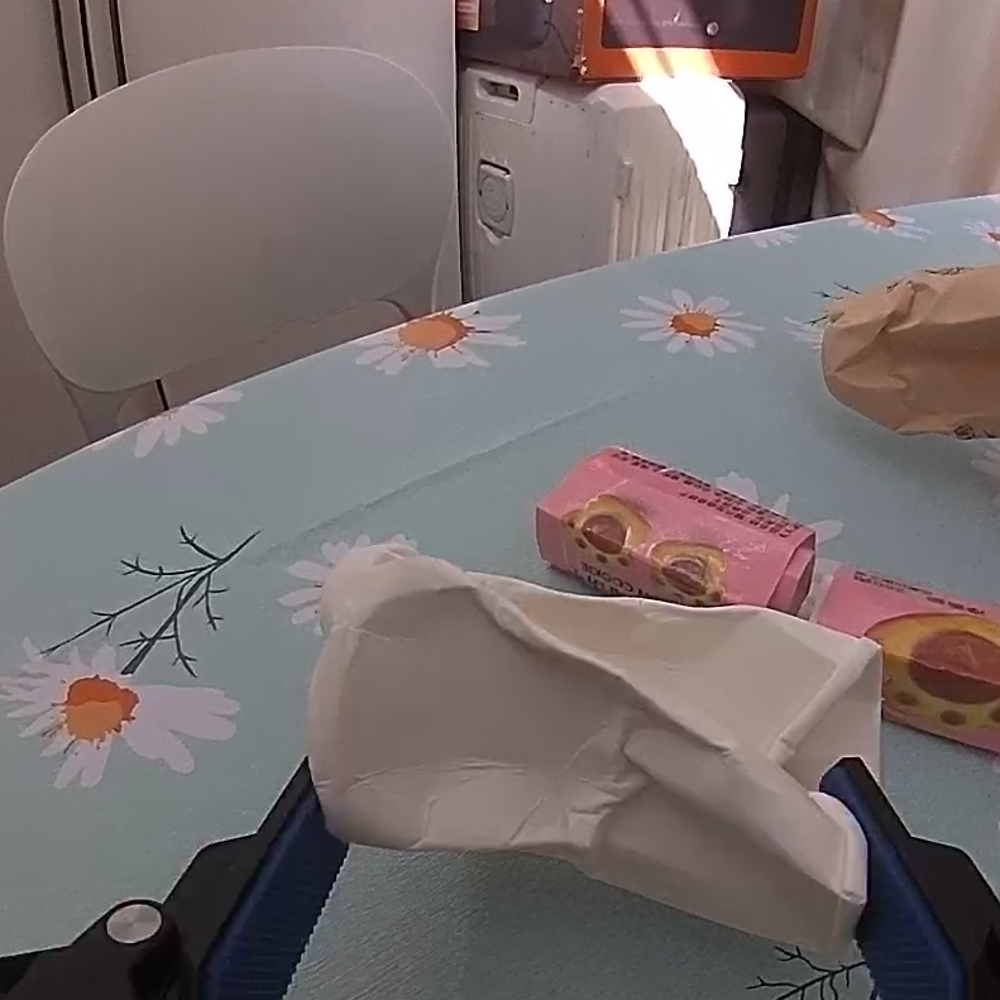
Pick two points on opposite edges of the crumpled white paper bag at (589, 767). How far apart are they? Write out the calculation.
Physical size ≈ 4.1 cm
Endpoints: (567, 863), (630, 598)
Size in the image = √((630 − 567)² + (863 − 598)²) = 272 px
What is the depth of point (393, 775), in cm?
10.4
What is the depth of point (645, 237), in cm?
95.3
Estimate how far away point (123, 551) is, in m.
0.201
